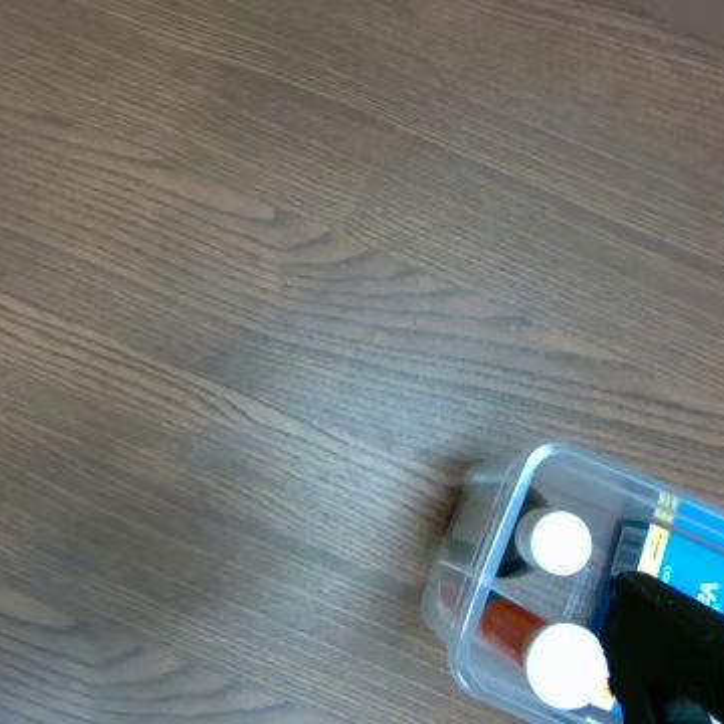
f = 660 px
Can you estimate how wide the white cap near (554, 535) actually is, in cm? 3.4 cm.
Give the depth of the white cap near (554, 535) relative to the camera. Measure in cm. 30.5 cm.
